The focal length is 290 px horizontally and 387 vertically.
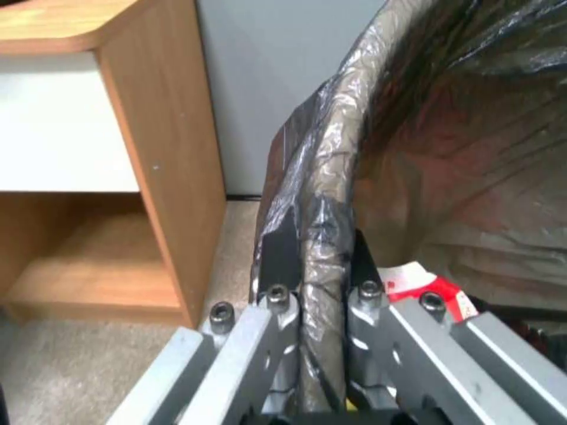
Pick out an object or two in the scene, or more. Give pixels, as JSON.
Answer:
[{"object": "glossy brown liner", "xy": [330, 177]}]

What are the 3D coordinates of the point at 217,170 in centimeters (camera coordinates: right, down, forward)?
(-16.5, -8.4, 72.5)

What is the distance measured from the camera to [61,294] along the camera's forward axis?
56.5cm

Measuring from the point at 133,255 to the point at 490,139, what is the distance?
0.643 m

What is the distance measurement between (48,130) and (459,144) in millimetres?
471

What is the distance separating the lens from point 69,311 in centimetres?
57.1

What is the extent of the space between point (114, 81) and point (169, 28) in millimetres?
171

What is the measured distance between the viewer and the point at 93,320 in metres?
0.579

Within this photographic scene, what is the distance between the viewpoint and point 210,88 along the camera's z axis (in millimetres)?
681

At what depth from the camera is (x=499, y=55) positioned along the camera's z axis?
6.41 inches

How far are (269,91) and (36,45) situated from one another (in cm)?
44.6

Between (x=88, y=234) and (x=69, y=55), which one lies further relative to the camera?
(x=88, y=234)

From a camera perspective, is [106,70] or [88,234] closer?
[106,70]

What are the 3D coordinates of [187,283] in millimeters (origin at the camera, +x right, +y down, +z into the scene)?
(-182, 98, 549)

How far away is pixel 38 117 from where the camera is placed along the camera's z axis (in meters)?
0.367

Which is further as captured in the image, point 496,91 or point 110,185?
point 110,185

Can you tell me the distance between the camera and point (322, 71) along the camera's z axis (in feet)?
2.109

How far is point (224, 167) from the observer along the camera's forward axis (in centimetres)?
79.6
